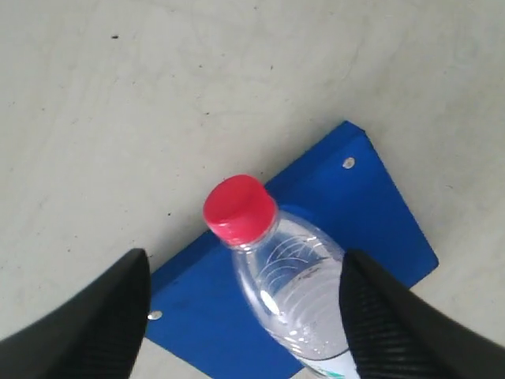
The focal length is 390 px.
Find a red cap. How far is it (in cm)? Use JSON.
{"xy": [238, 207], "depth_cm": 17.7}
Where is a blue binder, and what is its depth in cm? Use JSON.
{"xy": [355, 214], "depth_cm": 25.8}
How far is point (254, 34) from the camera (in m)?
0.216
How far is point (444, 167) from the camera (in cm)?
29.0
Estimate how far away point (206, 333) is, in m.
0.267
